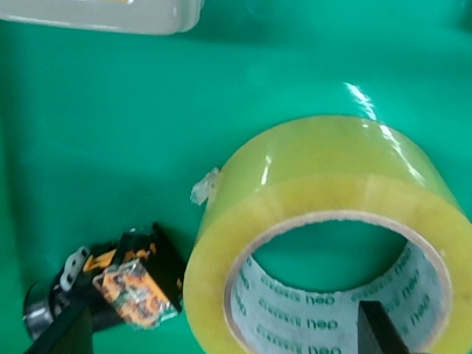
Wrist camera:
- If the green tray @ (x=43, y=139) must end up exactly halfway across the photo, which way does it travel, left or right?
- Right.
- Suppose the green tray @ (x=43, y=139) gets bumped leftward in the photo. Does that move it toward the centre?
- No.
